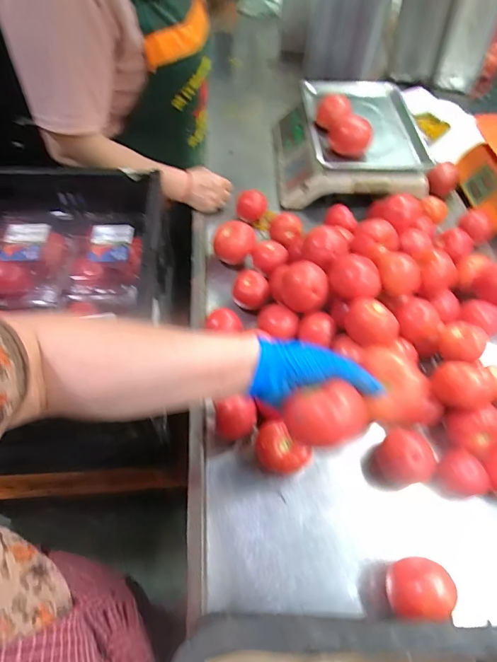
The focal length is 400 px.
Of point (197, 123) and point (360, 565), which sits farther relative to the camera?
point (197, 123)

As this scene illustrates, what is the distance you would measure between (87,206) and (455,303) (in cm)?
67.2

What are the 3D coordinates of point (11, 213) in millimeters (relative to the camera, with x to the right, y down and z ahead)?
(-418, -208, 702)

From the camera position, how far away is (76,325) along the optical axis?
0.338m

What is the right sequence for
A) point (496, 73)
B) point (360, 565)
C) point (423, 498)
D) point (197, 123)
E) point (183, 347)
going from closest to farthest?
point (183, 347), point (360, 565), point (423, 498), point (197, 123), point (496, 73)

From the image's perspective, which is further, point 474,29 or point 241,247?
point 474,29

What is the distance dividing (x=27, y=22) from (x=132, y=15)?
5.90 inches

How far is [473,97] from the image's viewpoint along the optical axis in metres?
1.173

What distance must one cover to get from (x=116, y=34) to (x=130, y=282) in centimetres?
37.1

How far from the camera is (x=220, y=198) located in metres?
0.854

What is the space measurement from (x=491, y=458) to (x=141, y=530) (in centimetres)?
96.7

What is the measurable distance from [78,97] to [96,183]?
1.105 ft

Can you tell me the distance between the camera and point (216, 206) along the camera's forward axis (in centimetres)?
86.1

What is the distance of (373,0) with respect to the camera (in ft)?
3.014

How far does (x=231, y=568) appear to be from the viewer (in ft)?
1.766

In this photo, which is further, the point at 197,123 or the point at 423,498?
the point at 197,123

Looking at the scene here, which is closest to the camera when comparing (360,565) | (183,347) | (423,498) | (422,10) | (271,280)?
(183,347)

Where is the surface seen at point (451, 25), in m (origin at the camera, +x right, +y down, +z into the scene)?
(0.524, -0.791, 1.029)

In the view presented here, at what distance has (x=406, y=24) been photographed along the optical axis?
1.035m

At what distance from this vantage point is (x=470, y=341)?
0.599 meters

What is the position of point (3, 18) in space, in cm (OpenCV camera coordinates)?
(-34.4, -43.9, 55.9)

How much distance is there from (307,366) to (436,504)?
36.5cm

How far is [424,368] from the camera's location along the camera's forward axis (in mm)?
685
